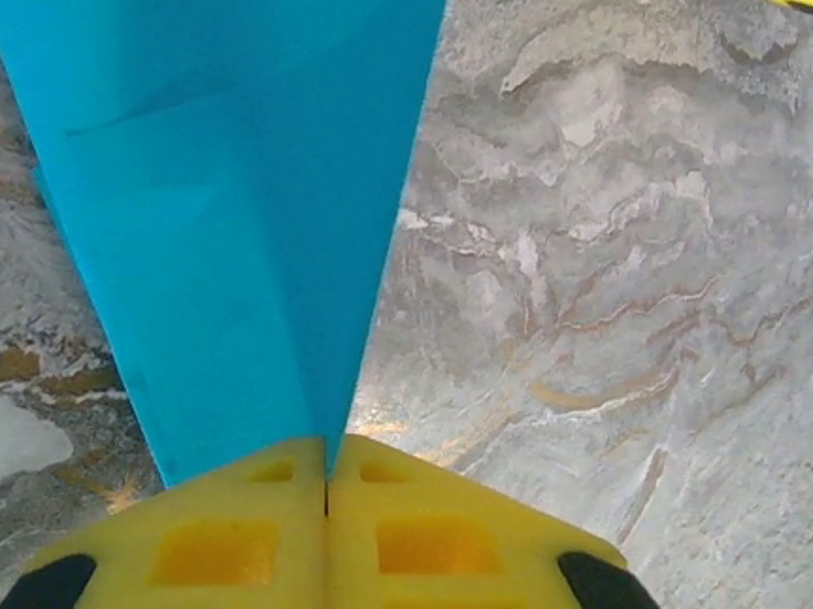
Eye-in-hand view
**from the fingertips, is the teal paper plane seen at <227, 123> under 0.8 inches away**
no

